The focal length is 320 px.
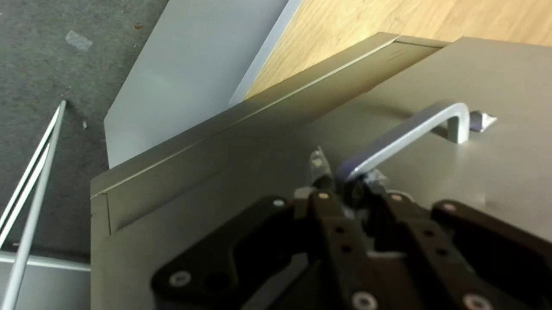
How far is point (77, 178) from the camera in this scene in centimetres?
116.3

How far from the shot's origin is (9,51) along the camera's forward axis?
0.932 meters

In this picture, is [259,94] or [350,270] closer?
[350,270]

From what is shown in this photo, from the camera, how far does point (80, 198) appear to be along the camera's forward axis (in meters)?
1.193

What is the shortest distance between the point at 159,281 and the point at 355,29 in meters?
0.376

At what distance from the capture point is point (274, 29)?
0.342m

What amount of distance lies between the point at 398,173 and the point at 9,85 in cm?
120.6

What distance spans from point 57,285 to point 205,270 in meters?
1.215

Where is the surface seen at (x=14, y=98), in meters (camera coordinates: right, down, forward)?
(-0.821, -0.174, 0.984)

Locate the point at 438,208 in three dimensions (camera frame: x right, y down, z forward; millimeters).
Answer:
(60, 20, 119)

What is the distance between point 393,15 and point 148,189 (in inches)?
14.00

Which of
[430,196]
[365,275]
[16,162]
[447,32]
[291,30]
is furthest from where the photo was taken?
[16,162]

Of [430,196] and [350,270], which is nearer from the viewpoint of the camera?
[350,270]

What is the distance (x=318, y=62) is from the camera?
37.9 centimetres

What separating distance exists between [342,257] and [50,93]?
122.3 centimetres

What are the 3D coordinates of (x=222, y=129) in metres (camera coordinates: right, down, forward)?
(-0.054, -0.024, 0.306)

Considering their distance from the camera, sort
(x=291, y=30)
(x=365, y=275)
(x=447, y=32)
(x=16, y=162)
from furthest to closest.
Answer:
(x=16, y=162) → (x=447, y=32) → (x=291, y=30) → (x=365, y=275)

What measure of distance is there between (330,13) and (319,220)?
31.6cm

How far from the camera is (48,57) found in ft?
3.217

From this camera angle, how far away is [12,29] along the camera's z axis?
91.4 cm

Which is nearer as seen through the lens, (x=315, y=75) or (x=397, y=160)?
(x=397, y=160)

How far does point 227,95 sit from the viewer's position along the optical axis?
0.377 m

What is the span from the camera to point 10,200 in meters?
1.089
